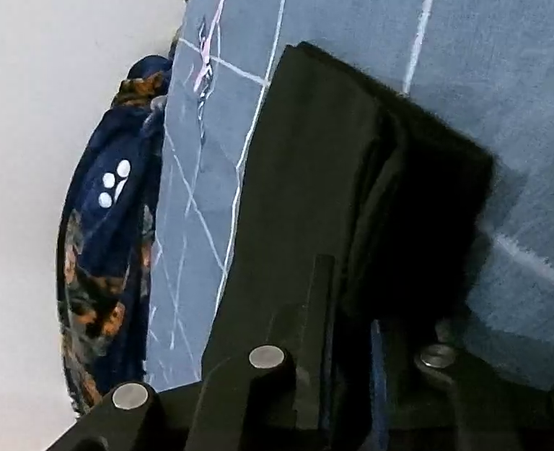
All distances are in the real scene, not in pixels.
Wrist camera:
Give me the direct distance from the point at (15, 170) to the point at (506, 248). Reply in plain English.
roughly 76.3 centimetres
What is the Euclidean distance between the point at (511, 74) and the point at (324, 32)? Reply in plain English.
Just about 9.7 centimetres.
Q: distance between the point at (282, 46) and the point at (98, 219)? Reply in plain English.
Roughly 49.2 centimetres.
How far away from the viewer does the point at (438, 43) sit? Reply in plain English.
About 10.0 centimetres from the camera.
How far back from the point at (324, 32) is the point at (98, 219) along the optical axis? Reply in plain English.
My estimate is 45.0 centimetres.
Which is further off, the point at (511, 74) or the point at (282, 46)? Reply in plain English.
That would be the point at (282, 46).
